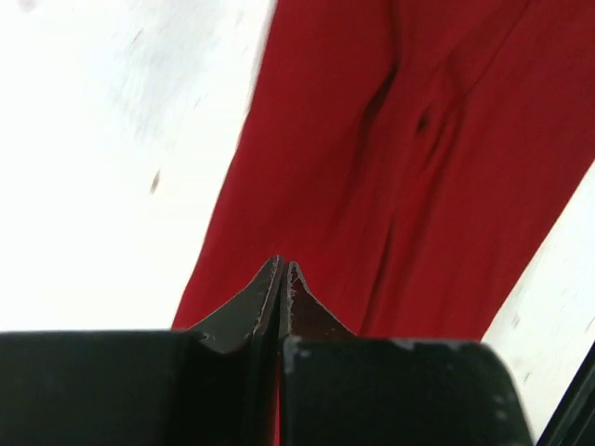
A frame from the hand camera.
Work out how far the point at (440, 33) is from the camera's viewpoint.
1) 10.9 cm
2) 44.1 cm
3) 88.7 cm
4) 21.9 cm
4

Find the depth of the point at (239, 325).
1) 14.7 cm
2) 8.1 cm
2

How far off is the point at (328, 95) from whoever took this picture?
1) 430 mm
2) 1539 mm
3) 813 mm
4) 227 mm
4

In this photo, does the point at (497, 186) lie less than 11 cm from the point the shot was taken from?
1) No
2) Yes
1

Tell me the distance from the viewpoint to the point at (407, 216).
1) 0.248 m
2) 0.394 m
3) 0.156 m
1

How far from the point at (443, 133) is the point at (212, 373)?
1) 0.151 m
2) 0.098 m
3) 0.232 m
3

